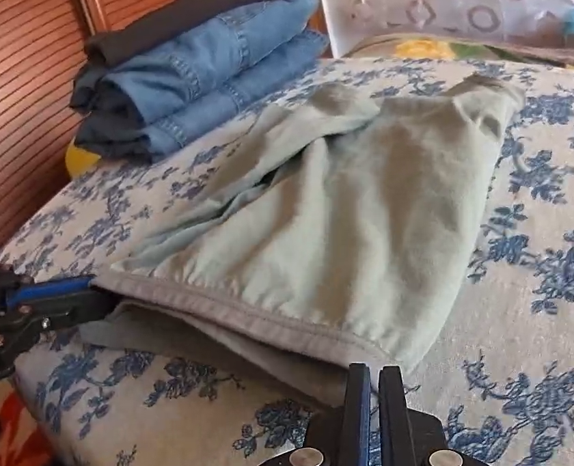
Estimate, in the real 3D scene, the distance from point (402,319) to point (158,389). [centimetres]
11.9 centimeters

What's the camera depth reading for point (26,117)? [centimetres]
76.2 centimeters

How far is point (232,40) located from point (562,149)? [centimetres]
31.4 centimeters

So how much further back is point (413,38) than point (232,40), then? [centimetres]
92.9 centimeters

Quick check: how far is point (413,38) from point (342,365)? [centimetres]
144.6 centimeters

